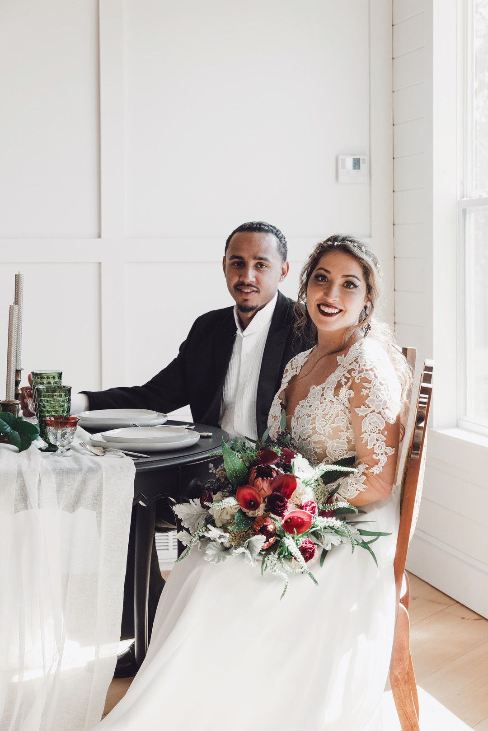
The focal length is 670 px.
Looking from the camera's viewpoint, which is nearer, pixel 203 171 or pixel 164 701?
pixel 164 701

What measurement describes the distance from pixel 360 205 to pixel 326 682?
2.42 meters

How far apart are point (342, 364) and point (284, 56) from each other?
80.5 inches

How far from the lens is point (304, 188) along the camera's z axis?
10.6 feet

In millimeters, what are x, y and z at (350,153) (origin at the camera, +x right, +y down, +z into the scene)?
(525, -1040, 3275)

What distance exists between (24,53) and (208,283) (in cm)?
130

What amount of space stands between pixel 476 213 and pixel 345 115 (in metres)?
0.88

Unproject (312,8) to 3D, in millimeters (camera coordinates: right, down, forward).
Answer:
(327, -1703, 3182)

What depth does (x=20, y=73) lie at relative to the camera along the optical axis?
2967mm

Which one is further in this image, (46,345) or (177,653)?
(46,345)

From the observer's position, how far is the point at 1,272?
9.89 feet

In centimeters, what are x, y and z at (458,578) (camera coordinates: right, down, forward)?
(88, 87, 273)

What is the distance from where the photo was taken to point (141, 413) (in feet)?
6.98

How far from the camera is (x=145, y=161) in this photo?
309cm

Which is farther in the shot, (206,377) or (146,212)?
(146,212)

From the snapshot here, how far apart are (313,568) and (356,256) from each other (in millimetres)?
818

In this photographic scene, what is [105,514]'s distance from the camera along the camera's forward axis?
162 centimetres

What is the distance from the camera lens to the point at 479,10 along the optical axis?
108 inches

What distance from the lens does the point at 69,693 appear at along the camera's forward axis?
1.64 m

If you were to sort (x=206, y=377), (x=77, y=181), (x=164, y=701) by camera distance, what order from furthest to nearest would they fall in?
(x=77, y=181) → (x=206, y=377) → (x=164, y=701)

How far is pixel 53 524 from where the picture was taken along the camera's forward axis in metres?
1.58

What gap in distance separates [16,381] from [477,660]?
1.77m

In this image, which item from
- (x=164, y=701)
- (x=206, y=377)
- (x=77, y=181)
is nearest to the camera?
(x=164, y=701)
